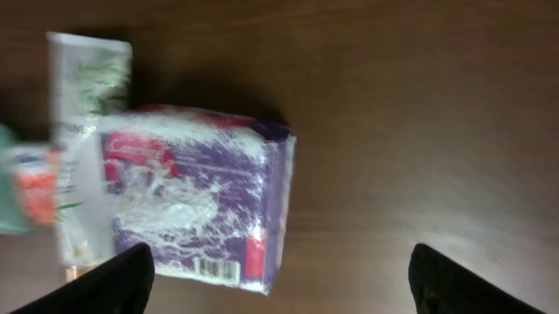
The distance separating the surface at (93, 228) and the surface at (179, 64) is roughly 0.150 m.
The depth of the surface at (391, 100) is 0.206 m.
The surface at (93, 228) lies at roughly 0.228 m from the camera.
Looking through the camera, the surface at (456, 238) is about 0.224 m away.
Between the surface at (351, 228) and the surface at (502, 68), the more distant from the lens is the surface at (351, 228).
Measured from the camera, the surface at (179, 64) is 0.224 m away.
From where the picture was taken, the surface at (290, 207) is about 0.241 m away.
